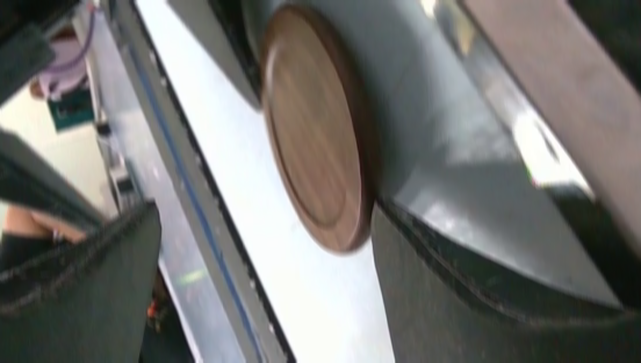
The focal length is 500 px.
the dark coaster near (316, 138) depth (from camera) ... 7.0 inches
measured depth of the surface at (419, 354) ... 4.3 inches
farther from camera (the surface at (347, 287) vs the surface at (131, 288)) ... The surface at (347, 287)
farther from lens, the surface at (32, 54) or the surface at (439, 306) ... The surface at (32, 54)
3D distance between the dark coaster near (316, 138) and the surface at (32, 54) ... 4.5 inches
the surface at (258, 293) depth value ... 14.0 inches
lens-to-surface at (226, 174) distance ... 12.8 inches
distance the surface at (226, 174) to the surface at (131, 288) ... 8.4 inches
